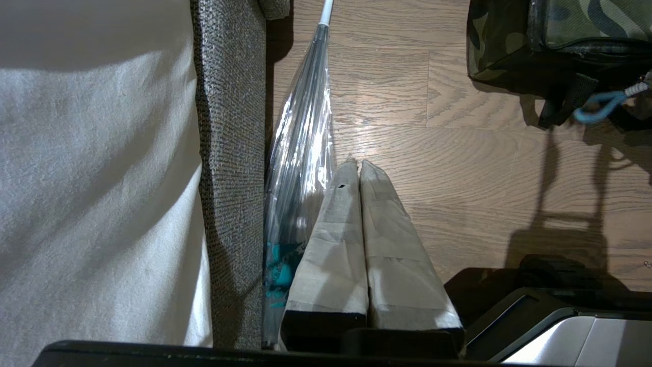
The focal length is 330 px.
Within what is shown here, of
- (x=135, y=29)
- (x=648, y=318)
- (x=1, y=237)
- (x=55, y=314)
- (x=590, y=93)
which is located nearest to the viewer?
(x=1, y=237)

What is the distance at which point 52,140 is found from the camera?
4.49 inches

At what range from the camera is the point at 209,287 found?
0.781ft

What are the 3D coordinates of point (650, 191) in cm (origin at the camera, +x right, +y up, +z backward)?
(54.9, -0.5, -55.2)

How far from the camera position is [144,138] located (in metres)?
0.17

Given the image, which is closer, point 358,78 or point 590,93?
point 590,93

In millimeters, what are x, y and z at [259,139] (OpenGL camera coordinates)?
(-84, 61, -409)

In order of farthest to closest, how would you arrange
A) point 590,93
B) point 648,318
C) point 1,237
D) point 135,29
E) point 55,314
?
1. point 590,93
2. point 648,318
3. point 135,29
4. point 55,314
5. point 1,237

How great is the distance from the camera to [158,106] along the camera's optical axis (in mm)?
182

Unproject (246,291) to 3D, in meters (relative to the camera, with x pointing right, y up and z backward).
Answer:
(-0.089, -0.116, -0.368)

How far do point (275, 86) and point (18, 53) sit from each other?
47.9 centimetres

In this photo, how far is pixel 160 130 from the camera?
0.18m

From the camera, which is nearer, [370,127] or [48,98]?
[48,98]

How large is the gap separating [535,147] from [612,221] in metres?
0.18

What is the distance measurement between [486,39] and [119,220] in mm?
524

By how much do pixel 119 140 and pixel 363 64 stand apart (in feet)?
1.55

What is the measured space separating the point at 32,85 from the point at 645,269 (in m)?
0.80

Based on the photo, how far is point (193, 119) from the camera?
8.98 inches

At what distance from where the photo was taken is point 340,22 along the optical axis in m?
0.55

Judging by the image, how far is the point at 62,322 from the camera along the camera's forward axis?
0.406 ft

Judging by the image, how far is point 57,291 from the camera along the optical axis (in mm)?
122

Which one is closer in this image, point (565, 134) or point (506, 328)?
point (506, 328)

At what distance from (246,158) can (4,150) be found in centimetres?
25.2
